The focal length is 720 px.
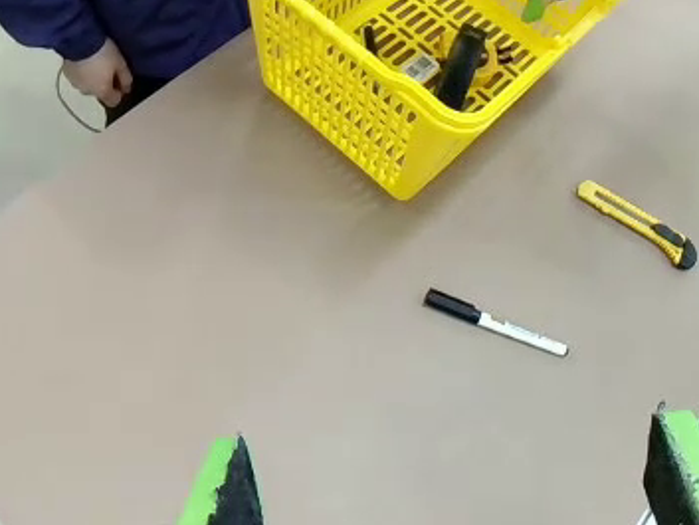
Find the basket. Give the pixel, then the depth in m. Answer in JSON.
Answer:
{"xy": [349, 94], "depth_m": 0.559}

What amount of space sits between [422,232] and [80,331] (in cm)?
31.4

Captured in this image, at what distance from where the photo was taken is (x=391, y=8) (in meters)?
0.752

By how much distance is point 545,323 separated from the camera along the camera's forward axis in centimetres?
63.4

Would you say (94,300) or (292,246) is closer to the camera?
(94,300)

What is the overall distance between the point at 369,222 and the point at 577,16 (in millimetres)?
325

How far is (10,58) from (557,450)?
1.679 meters

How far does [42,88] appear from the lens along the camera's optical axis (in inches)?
65.57

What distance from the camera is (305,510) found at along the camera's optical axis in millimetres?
537

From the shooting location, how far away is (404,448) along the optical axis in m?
0.568

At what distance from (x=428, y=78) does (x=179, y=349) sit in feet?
1.211

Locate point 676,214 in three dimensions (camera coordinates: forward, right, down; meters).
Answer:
(0.710, 0.347, -0.048)

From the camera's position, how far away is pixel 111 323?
0.571 metres

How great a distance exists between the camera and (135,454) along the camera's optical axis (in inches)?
20.93

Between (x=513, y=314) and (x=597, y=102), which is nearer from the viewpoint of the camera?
(x=513, y=314)

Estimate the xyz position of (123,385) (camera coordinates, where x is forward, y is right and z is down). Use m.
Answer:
(0.552, -0.181, 0.099)

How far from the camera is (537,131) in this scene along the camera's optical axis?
2.370ft

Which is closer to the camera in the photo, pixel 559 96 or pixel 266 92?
pixel 266 92
